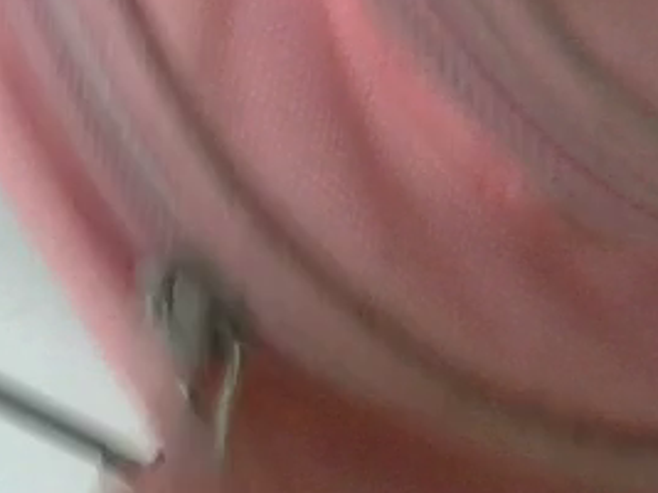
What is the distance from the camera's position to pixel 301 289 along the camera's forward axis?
0.154m

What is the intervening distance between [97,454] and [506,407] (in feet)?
0.232

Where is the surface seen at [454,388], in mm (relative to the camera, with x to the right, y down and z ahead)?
(20, 23, 160)

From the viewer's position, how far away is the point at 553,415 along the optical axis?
6.38 inches

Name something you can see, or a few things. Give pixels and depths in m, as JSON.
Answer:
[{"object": "bag", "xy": [590, 141], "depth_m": 0.153}, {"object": "metal zipper slider", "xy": [195, 319], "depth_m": 0.153}]

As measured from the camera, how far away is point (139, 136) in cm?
14.9

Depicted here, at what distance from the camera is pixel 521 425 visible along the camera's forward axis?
0.162 metres

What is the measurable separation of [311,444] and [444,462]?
22 millimetres

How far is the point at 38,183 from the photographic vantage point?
0.154 meters

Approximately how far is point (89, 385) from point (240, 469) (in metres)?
0.034

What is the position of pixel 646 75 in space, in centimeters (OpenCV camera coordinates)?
(4.7, -2.6, 15.4)

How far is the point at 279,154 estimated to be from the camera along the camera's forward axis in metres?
0.150

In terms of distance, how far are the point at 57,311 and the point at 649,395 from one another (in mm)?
100

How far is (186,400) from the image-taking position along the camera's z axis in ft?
0.505

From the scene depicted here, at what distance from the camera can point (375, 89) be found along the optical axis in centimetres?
15.0
